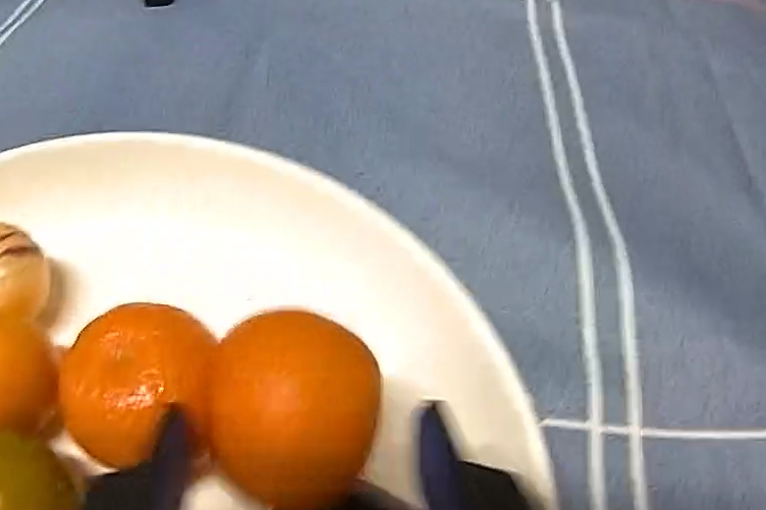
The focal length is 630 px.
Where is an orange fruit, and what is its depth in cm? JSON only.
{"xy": [294, 411], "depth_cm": 13.1}
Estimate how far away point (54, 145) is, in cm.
20.5
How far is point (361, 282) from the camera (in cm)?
17.9
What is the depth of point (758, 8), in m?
0.298
